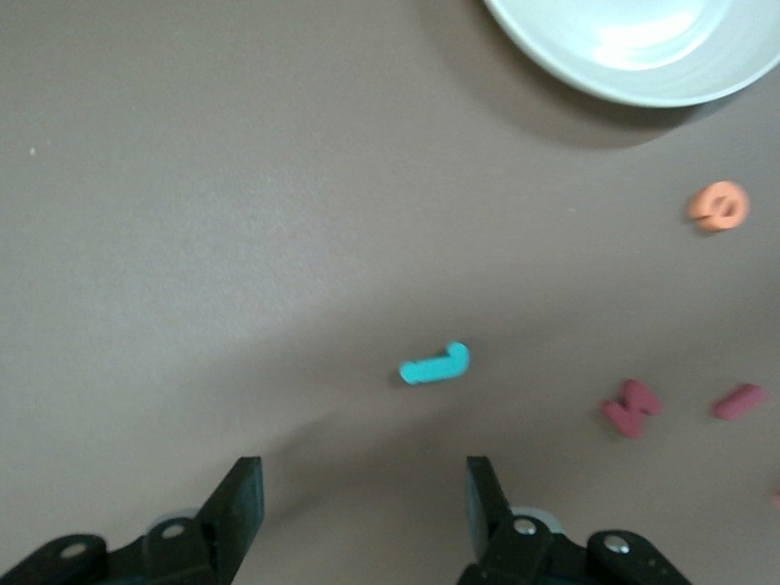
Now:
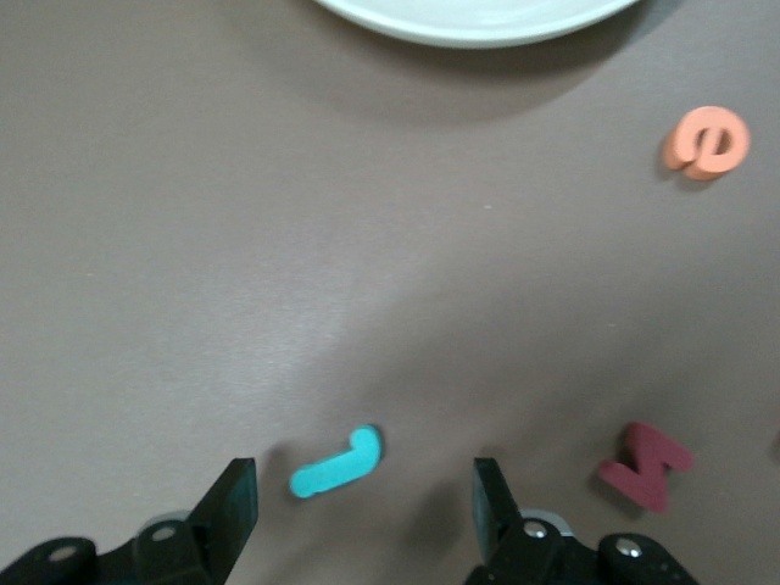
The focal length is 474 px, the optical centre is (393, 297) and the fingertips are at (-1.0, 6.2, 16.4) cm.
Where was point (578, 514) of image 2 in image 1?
[581, 431]
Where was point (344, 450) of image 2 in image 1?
[442, 355]
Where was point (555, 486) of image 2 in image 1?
[569, 411]
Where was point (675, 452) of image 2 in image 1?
[652, 402]
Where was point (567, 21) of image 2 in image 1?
[652, 100]
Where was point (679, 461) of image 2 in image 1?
[653, 408]
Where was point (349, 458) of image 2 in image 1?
[445, 361]
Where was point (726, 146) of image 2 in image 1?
[732, 212]
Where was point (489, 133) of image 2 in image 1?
[581, 158]
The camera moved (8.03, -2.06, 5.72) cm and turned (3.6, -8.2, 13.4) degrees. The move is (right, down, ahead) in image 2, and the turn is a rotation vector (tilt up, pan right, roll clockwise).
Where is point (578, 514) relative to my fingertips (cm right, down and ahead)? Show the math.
Same point in image 1: (581, 431)
Lens distortion: small
Without the rotation = (581, 431) rotated by (-3.6, 8.2, -13.4) degrees = (702, 415)
Shift in x = 702 - 578 = 124 px
Pixels from centre = 702 - 393 = 309 px
Depth = (focal length * move right - pixels from centre * move ahead) / shift = (474 * 8.03 - 309 * 5.72) / 124 = (3806.22 - 1767.48) / 124 = 2038.74 / 124 = 16.4 cm
Right of the camera = (x - centre x) * depth / focal length = (578 - 393) * 16.4 / 474 = 6.4 cm
Down from the camera = (y - centre y) * depth / focal length = (514 - 297) * 16.4 / 474 = 7.5 cm
From the fingertips = (right, down, depth) - fingertips = (6.4, 7.5, 16.4) - (-1.0, 6.2, 16.4) = (7.4, 1.3, 0.0) cm
Between the fingers? no
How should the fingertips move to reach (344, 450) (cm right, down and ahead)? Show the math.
Same point in image 1: (442, 355)
Lens distortion: small
Without the rotation = (442, 355) rotated by (-3.6, 8.2, -13.4) degrees = (529, 366)
Shift in x = 529 - 344 = 185 px
Pixels from centre = 529 - 393 = 136 px
Depth = (focal length * move right - pixels from centre * move ahead) / shift = (474 * 8.03 - 136 * 5.72) / 185 = (3806.22 - 777.92) / 185 = 3028.3 / 185 = 16.4 cm
Right of the camera = (x - centre x) * depth / focal length = (344 - 393) * 16.4 / 474 = -1.7 cm
Down from the camera = (y - centre y) * depth / focal length = (450 - 297) * 16.4 / 474 = 5.3 cm
From the fingertips = (right, down, depth) - fingertips = (-1.7, 5.3, 16.4) - (-1.0, 6.2, 16.4) = (-0.7, -0.9, 0.0) cm
Between the fingers? yes
